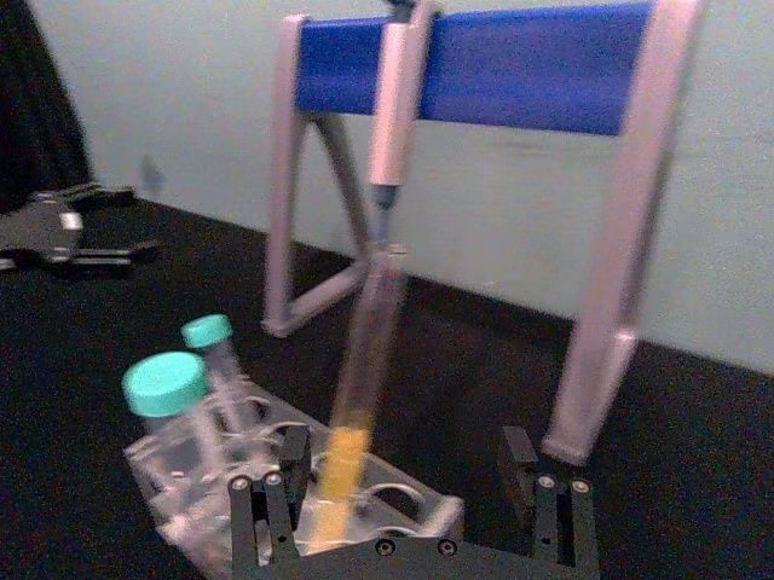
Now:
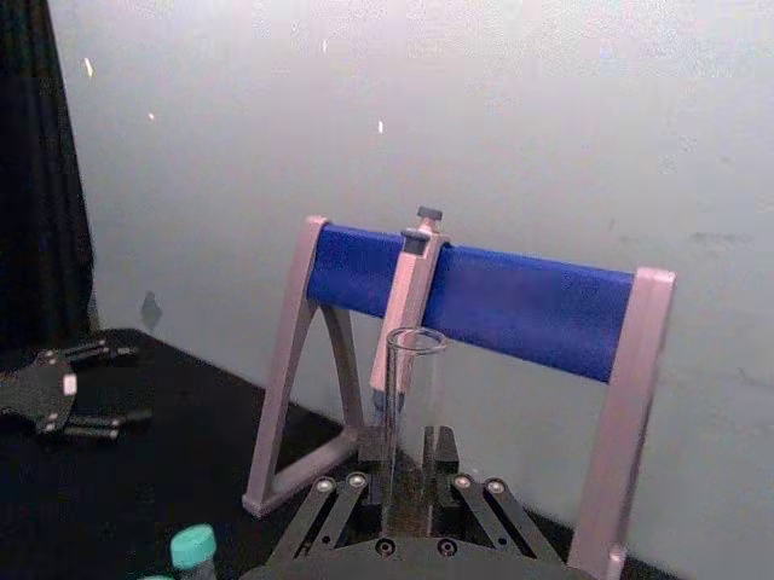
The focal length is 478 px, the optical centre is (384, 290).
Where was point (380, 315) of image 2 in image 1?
[372, 108]
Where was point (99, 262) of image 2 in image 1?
[88, 135]
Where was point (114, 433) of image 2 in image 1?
[125, 261]
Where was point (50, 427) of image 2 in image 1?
[59, 258]
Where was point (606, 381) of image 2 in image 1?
[616, 135]
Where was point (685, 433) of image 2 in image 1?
[701, 211]
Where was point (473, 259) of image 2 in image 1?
[469, 24]
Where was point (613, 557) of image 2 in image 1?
[621, 338]
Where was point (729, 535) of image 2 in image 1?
[738, 308]
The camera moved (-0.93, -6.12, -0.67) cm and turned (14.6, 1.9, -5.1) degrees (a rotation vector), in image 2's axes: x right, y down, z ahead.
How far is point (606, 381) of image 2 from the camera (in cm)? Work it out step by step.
Same point in image 1: (616, 135)
Lens distortion: small
Without the rotation = (616, 135) rotated by (-14.6, -1.9, 5.1) degrees = (594, 282)
Disparity in y = 282 − 381 = -99 px
Pixels from centre = 282 − 290 = -8 px
Depth = (focal length × move down − pixels from centre × move ahead) / disparity = (478 × (-6.12) − (-8) × (-0.67)) / (-99) = (-2925.36 − 5.36) / (-99) = -2930.72 / (-99) = 29.6 cm
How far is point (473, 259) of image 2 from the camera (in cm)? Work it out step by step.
Same point in image 1: (469, 24)
Lens distortion: small
Without the rotation = (469, 24) rotated by (-14.6, -1.9, 5.1) degrees = (461, 174)
Disparity in y = 174 − 259 = -85 px
Pixels from centre = 174 − 290 = -116 px
Depth = (focal length × move down − pixels from centre × move ahead) / disparity = (478 × (-6.12) − (-116) × (-0.67)) / (-85) = (-2925.36 − 77.72) / (-85) = -3003.08 / (-85) = 35.3 cm
